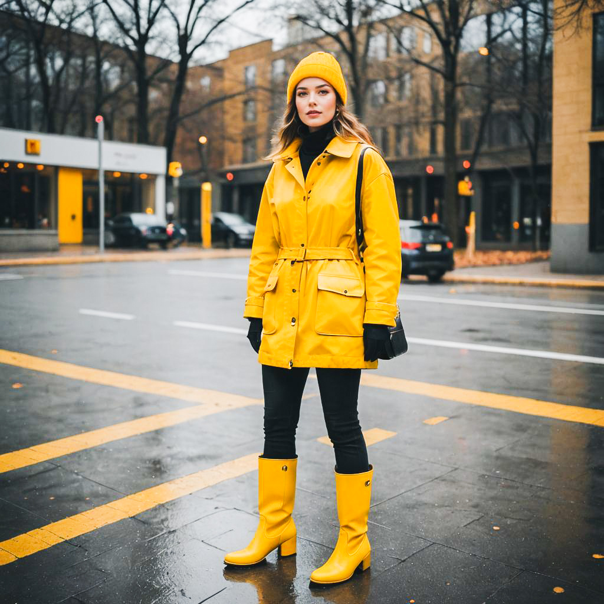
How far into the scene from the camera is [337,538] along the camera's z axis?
347cm

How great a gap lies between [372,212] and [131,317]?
8916 mm

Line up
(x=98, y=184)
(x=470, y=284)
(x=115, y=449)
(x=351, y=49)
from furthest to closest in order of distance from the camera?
(x=98, y=184) → (x=351, y=49) → (x=470, y=284) → (x=115, y=449)

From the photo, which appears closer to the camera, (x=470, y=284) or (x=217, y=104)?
(x=470, y=284)

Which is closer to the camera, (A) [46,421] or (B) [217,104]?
(A) [46,421]

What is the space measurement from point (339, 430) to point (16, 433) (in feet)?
9.69

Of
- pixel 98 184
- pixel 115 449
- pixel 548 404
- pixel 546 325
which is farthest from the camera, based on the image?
pixel 98 184

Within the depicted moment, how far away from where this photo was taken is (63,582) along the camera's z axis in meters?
3.04

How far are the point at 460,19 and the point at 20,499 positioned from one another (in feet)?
105

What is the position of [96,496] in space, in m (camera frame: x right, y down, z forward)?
(-1.08, 1.02, 4.01)

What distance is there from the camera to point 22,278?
58.8 feet

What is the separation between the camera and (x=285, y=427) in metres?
3.25

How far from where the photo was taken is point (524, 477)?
4.30 metres

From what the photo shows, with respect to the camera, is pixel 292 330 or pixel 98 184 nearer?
pixel 292 330

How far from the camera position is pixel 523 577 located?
306 centimetres

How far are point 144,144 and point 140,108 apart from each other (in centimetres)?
181

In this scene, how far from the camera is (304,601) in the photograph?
288 cm

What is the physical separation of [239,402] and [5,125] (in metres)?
40.4

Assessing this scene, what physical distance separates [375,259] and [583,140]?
1807 cm

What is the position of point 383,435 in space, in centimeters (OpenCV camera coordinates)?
(55, 90, 515)

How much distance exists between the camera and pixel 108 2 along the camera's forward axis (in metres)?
32.3

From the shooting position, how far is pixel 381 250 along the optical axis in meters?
3.04

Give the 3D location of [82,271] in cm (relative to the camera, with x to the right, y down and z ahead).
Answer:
(-599, -84, 2084)
